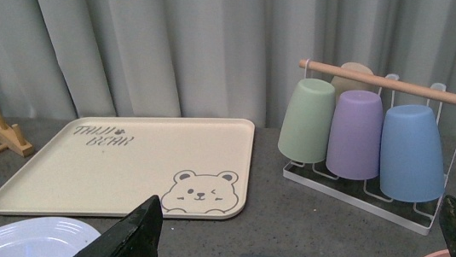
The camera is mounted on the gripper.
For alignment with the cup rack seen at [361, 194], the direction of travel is right.
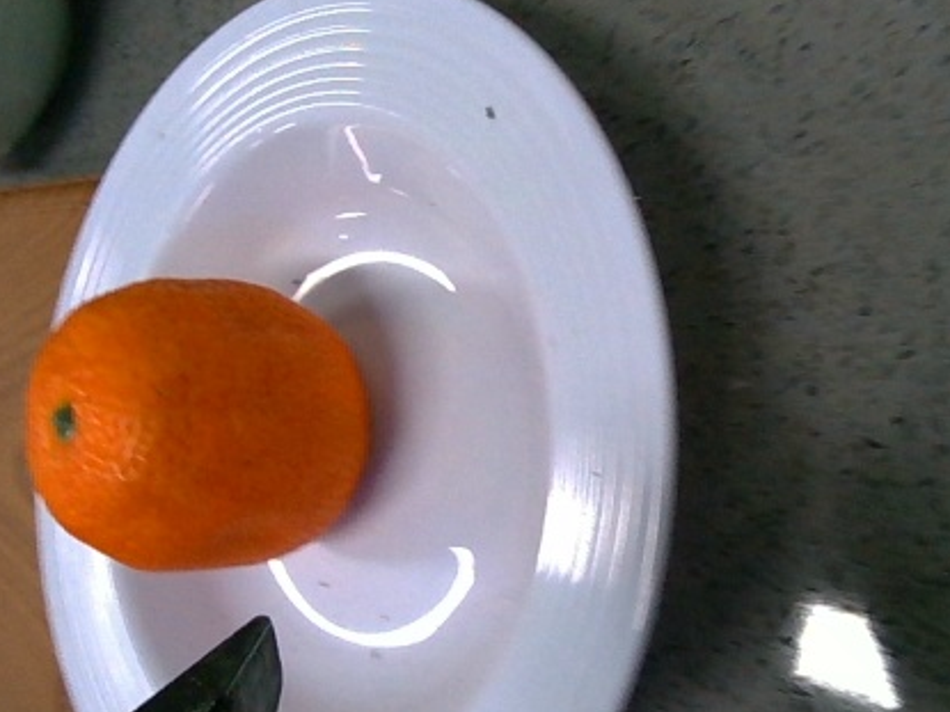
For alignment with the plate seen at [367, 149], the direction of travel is left.
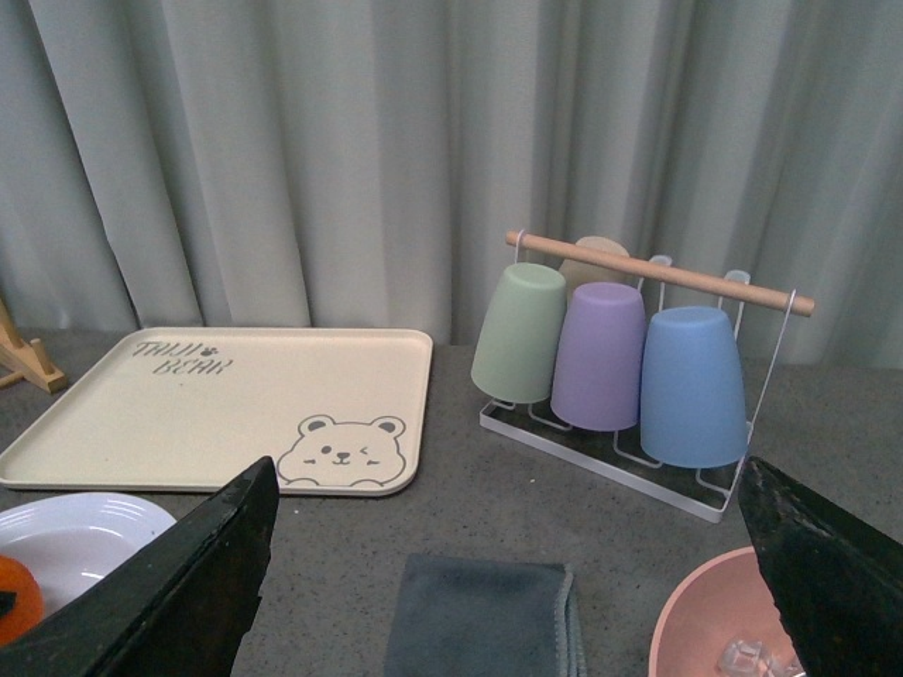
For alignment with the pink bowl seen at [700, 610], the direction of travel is right.
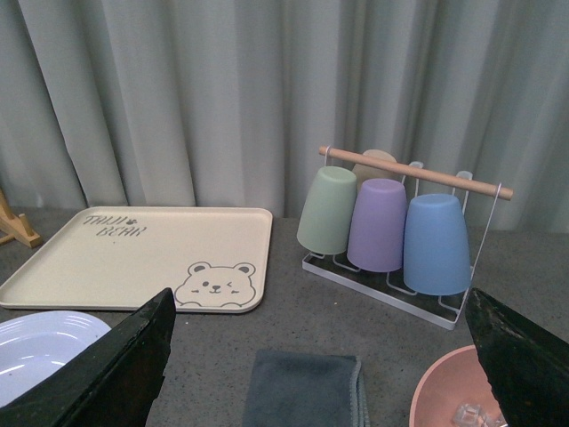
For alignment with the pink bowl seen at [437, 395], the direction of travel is right.
